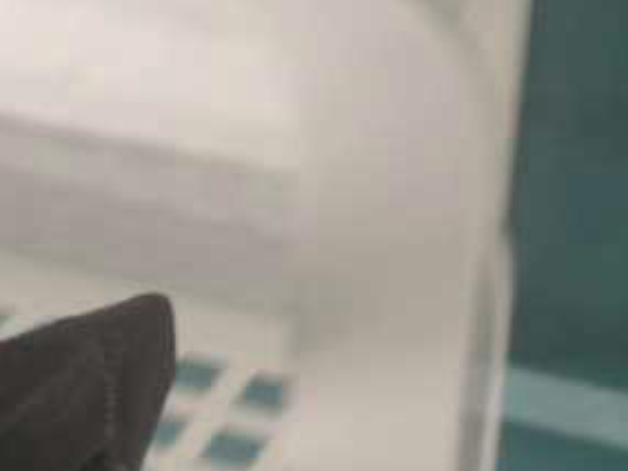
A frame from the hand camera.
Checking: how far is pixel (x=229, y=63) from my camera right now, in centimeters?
26.3cm.

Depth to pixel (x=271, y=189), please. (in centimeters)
27.2cm.

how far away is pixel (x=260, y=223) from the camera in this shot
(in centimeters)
27.6cm.

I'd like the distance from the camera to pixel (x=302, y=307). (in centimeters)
13.2cm.

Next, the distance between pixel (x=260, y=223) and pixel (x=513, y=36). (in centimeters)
6.4cm.

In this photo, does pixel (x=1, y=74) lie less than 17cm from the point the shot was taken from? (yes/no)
No.

